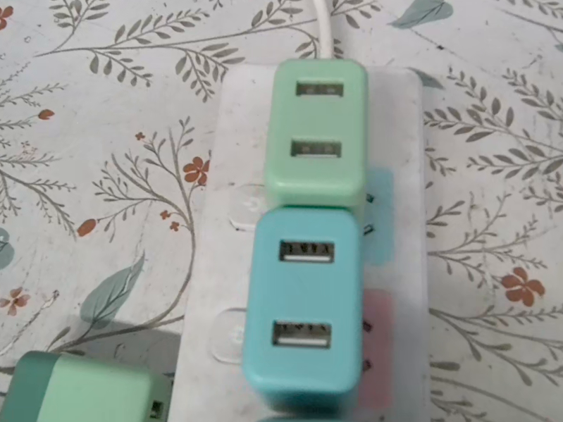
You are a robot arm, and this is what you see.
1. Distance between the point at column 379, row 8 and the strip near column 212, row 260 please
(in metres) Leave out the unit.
0.152
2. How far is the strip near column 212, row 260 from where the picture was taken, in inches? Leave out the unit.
6.3
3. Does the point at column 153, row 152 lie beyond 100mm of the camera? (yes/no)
yes
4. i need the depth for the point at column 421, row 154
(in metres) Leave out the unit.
0.166
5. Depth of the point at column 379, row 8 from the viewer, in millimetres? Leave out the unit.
237
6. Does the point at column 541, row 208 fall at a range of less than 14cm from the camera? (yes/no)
no
